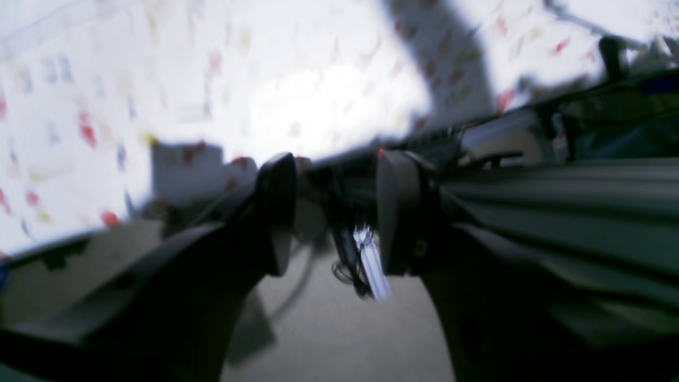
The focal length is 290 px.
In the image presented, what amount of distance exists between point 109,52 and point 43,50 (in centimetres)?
3.7

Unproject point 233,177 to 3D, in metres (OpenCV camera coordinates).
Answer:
(-0.078, -0.012, 0.202)

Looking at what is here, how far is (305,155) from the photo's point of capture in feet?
0.692

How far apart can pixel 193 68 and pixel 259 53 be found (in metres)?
0.045

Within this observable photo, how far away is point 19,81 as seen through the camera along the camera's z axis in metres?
0.172

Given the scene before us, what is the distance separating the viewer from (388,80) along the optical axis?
21.8cm

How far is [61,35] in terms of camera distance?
0.574ft

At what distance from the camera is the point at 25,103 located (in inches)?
6.85

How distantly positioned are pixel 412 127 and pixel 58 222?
25.1 cm

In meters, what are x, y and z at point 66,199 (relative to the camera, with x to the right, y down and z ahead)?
(-0.179, 0.003, 0.182)

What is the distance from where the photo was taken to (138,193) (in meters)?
0.191

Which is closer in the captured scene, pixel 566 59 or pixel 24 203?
pixel 24 203

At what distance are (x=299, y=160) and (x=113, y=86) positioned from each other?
0.127 metres

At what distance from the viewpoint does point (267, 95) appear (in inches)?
7.97

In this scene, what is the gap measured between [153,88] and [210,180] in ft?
0.227

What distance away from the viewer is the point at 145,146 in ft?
0.622

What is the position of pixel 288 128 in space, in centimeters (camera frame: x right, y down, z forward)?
(-4.1, -4.7, 20.7)

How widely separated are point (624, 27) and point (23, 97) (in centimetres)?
47.2

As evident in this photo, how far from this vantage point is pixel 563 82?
24.9cm
